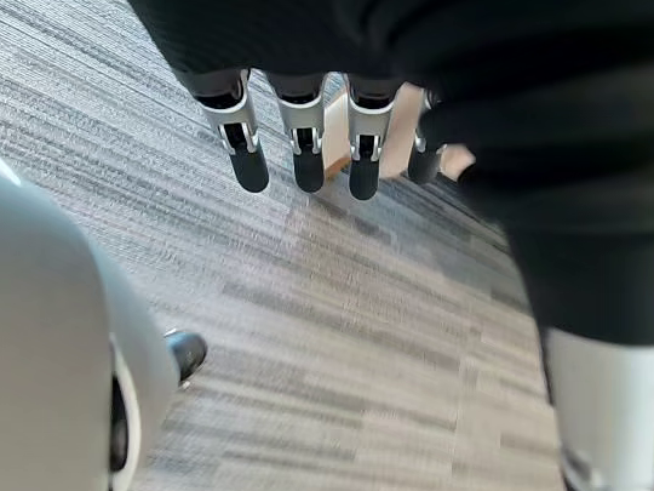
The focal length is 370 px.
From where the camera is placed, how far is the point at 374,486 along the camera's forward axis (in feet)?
2.121

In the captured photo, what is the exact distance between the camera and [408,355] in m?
0.709

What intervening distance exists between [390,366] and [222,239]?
38.6 cm

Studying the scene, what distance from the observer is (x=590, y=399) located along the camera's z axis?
0.059 metres

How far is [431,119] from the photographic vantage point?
0.062m

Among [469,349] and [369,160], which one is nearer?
[369,160]

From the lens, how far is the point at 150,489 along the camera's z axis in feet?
1.604

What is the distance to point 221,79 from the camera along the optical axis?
0.341 feet

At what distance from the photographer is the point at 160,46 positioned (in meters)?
0.084

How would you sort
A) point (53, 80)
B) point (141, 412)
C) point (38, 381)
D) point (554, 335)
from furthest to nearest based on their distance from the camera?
point (53, 80) → point (141, 412) → point (38, 381) → point (554, 335)

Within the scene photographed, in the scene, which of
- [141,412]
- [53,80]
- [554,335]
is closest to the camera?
[554,335]

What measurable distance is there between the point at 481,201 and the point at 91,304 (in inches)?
5.11

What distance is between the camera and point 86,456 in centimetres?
12.0

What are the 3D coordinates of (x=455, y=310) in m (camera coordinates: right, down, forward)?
(0.277, 0.140, 0.781)

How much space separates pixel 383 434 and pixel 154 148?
613mm

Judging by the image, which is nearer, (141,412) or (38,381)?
(38,381)

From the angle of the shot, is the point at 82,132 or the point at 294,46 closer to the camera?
the point at 294,46

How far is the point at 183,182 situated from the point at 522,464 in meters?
0.920

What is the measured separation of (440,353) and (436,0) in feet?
2.540

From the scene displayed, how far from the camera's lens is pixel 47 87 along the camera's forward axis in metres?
0.490

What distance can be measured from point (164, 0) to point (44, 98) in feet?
1.836

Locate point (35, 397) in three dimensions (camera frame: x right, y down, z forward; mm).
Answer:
(-84, 44, 106)

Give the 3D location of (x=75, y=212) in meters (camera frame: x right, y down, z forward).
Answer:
(-0.329, -0.043, 0.484)
